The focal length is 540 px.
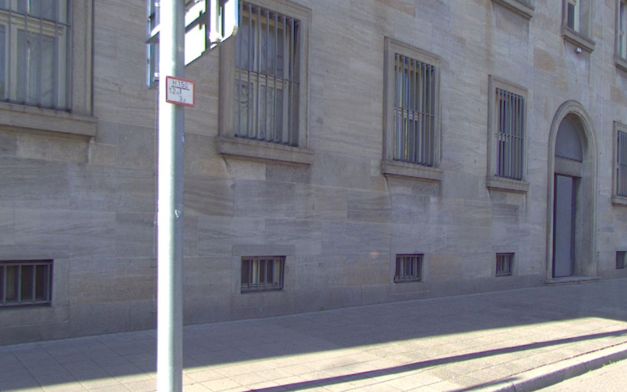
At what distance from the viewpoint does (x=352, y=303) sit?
920cm

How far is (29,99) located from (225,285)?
3.33 metres

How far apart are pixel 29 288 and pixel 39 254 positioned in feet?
1.40

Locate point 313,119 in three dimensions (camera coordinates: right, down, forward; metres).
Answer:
(0.00, -1.18, 8.84)

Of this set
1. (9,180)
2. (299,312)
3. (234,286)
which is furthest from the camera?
(299,312)

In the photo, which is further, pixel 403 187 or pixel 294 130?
pixel 403 187

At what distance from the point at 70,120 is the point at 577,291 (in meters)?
10.9

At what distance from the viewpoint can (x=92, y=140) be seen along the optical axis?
6695 millimetres

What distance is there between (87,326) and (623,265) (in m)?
16.1

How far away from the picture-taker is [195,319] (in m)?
7.41

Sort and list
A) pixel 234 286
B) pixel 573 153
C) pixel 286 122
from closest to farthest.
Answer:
pixel 234 286 < pixel 286 122 < pixel 573 153

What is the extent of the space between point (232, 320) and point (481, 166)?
6774mm

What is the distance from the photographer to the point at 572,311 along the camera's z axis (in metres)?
9.43

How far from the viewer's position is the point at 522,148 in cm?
1286

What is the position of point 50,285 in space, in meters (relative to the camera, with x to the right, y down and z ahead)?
(-3.09, 1.02, 6.38)

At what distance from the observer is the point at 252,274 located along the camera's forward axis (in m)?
8.23

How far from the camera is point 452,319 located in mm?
8147

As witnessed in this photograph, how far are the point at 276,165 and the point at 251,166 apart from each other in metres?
0.46

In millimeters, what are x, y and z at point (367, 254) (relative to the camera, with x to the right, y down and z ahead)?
(968, 1011, 9513)

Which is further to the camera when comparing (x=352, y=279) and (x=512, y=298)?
(x=512, y=298)

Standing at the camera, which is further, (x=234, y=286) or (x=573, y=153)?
(x=573, y=153)

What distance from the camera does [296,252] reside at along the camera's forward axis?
850 cm

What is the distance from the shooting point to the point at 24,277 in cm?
631
